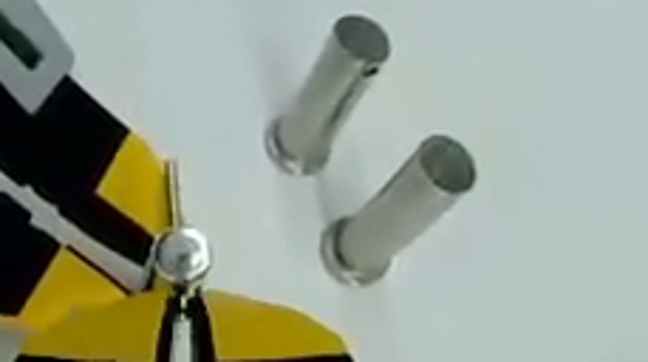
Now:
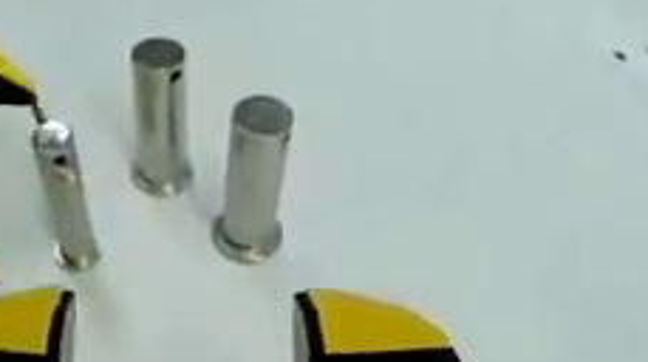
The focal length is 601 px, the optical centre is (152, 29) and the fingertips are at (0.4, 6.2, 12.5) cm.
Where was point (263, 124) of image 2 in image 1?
[445, 179]
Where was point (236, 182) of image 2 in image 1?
[380, 211]
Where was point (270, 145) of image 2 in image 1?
[438, 198]
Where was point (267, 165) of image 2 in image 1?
[421, 211]
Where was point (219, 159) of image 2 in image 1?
[369, 170]
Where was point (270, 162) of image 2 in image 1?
[426, 210]
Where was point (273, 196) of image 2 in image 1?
[405, 238]
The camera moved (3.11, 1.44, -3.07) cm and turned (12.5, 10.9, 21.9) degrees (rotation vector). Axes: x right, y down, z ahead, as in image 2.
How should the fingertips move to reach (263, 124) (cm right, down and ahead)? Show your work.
Match in image 1: (445, 179)
Lens distortion: too large to triangulate
Depth by eye ≈ 17.9 cm
Right of the camera = (x - centre x) · depth / focal length = (263 - 152) · 17.9 / 601 = 3.3 cm
Down from the camera = (y - centre y) · depth / focal length = (124 - 29) · 17.9 / 601 = 2.8 cm
Offset = (right, down, depth) - fingertips = (3.3, 2.8, 17.9) - (0.4, 6.2, 12.5) = (2.9, -3.4, 5.4) cm
Between the fingers? no
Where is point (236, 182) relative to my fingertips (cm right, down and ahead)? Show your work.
Match in image 1: (380, 211)
Lens distortion: too large to triangulate
Depth by eye ≈ 19.2 cm
Right of the camera = (x - centre x) · depth / focal length = (236 - 152) · 19.2 / 601 = 2.7 cm
Down from the camera = (y - centre y) · depth / focal length = (182 - 29) · 19.2 / 601 = 4.9 cm
Offset = (right, down, depth) - fingertips = (2.7, 4.9, 19.2) - (0.4, 6.2, 12.5) = (2.3, -1.3, 6.7) cm
Between the fingers? no
